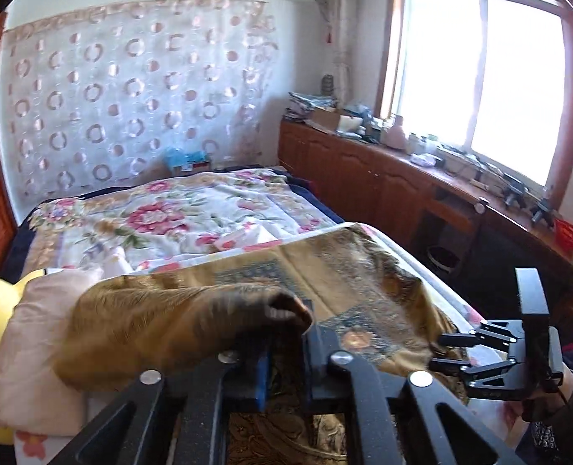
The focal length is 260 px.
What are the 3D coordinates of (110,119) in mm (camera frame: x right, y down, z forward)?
(-1207, -800, 1351)

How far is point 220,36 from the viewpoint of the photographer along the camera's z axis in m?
1.442

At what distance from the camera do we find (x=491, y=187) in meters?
1.083

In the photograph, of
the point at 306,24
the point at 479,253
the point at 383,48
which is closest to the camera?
the point at 479,253

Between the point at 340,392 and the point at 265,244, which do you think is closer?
the point at 340,392

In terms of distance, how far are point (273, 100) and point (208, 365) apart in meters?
2.194

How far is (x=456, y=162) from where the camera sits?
4.144 ft

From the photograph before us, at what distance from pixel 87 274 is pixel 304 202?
3.275 ft

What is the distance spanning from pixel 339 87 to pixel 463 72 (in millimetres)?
1006

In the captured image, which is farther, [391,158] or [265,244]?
[391,158]

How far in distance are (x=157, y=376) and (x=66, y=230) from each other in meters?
1.093

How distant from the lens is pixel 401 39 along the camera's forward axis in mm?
1349

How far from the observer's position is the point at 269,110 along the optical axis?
6.490ft

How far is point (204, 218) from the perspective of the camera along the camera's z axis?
37.70 inches

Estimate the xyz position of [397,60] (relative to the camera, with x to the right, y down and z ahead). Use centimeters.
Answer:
(79.9, -127.1, 145.8)

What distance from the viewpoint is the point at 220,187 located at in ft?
4.003

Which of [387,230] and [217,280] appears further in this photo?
[387,230]

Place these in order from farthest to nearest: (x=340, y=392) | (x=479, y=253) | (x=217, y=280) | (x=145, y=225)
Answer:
1. (x=145, y=225)
2. (x=479, y=253)
3. (x=217, y=280)
4. (x=340, y=392)

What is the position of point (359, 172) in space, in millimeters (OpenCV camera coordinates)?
(450, -380, 1543)

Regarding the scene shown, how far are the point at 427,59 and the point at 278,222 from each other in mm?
1580

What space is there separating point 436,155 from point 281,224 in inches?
44.55

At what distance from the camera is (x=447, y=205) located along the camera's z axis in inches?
44.07

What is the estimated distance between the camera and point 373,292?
0.347 metres
